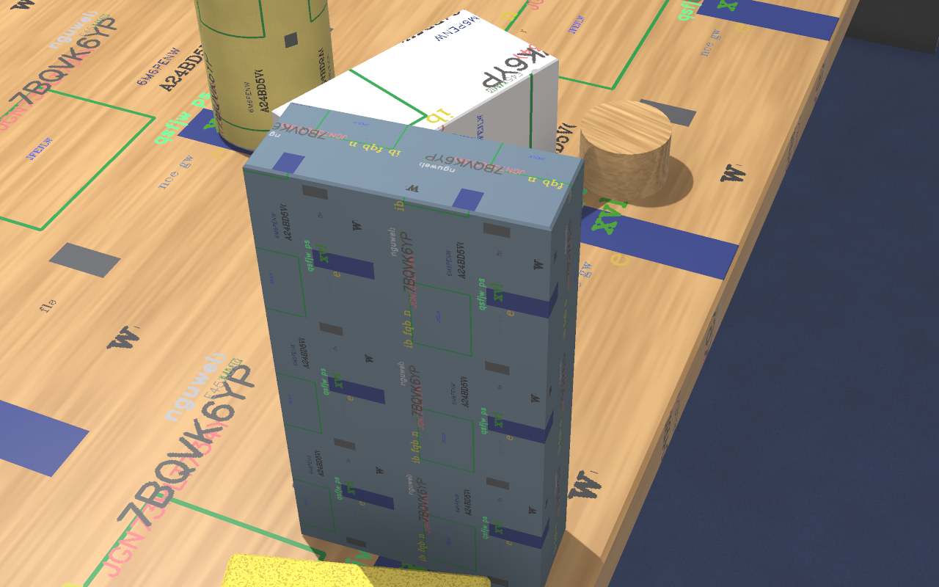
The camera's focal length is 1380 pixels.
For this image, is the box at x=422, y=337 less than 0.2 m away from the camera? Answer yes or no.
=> No
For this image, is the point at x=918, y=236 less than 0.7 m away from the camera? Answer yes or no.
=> No
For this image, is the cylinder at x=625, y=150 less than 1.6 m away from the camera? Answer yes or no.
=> Yes
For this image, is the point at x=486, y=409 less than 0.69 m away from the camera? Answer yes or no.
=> Yes
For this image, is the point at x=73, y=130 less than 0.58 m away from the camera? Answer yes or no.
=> No
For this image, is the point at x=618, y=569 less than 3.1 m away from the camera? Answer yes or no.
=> Yes
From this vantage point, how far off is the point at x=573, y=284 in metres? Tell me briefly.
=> Along the camera's viewing axis, the point at x=573, y=284 is 0.445 m out.
